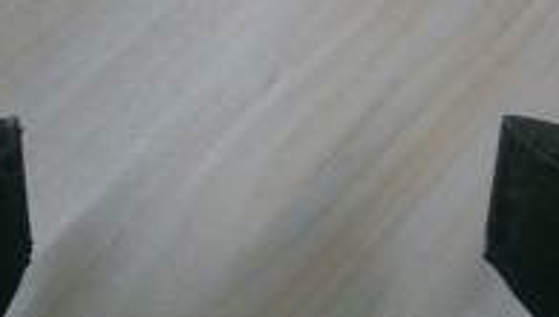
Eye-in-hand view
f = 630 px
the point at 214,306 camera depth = 12.0 centimetres
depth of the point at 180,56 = 13.8 centimetres
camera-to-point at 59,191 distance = 12.2 centimetres
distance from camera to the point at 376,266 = 12.9 centimetres
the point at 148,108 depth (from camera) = 13.2 centimetres
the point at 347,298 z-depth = 12.5 centimetres
